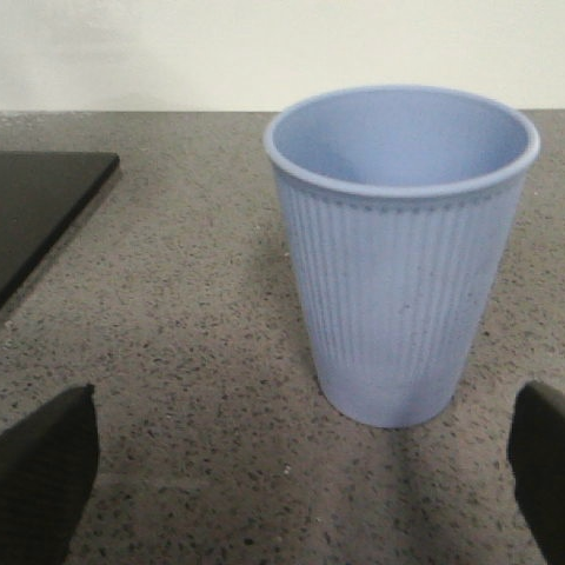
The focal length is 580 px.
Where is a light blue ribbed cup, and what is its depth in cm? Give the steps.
Pixel: (398, 177)
Edges: (319, 381), (421, 86)
Apparent size = √((421 − 319)² + (381 − 86)²) = 312 px
Real size ≈ 11.2 cm
Distance from the camera = focal length × real size / apparent size = 580 × 11.2 / 312 = 20.8 cm
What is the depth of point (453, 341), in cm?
18.3
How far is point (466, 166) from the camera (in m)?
0.198
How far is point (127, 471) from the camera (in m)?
0.208
